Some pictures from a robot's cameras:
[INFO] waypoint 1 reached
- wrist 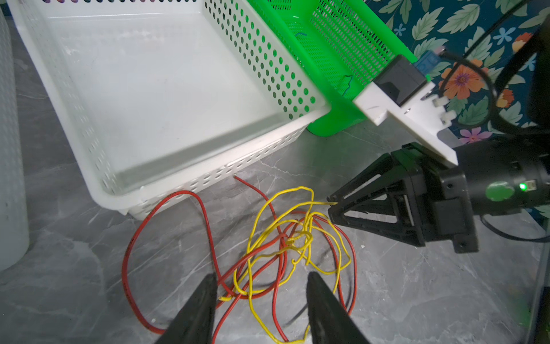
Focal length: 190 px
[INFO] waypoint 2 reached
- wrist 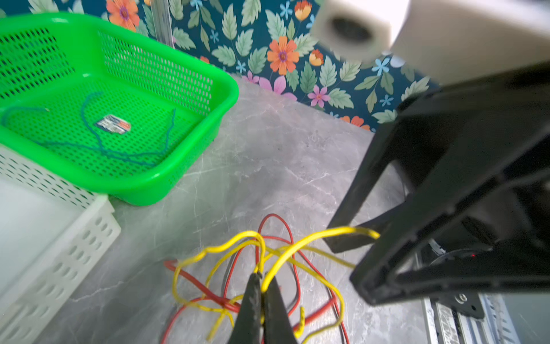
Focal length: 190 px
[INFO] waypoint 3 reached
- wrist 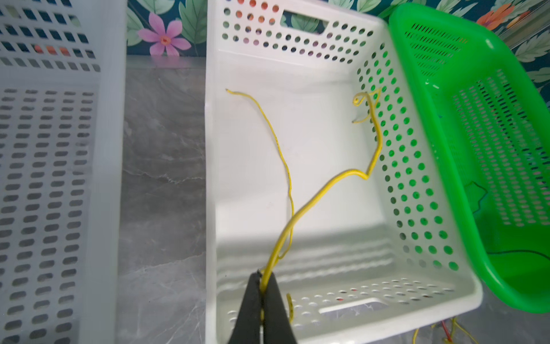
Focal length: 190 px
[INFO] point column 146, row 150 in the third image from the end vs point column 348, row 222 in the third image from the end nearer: point column 348, row 222 in the third image from the end
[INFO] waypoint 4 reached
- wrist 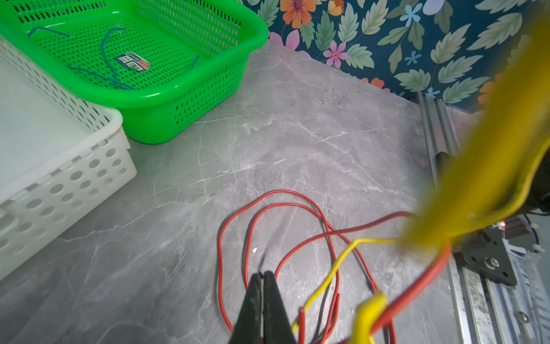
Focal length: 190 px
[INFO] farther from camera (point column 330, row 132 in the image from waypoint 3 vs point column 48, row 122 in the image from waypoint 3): point column 330, row 132 in the image from waypoint 3
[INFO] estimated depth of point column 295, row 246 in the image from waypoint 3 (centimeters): 22.4
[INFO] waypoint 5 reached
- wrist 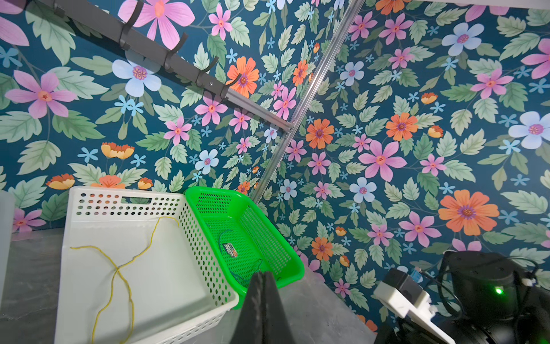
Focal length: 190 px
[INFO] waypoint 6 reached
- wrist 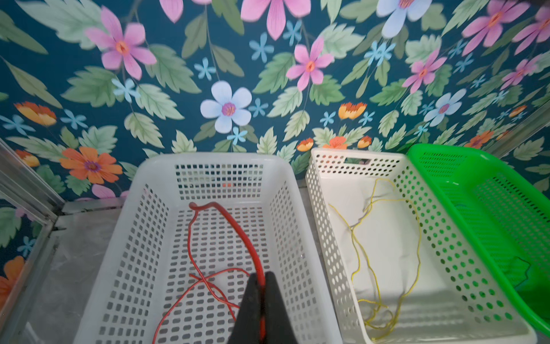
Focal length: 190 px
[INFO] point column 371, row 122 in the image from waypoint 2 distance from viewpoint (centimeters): 56.7
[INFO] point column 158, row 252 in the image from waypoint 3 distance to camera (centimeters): 19.0
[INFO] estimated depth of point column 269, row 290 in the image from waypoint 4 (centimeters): 7.5
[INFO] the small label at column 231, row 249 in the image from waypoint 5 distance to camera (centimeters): 60.6
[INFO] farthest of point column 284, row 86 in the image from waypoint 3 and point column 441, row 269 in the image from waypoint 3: point column 284, row 86 in the image from waypoint 3
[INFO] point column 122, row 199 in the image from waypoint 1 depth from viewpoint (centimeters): 13.0
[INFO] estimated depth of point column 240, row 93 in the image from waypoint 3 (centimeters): 26.4
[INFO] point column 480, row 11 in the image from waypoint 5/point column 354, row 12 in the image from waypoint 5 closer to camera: point column 480, row 11 in the image from waypoint 5
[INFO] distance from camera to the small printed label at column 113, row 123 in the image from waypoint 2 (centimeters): 34.5
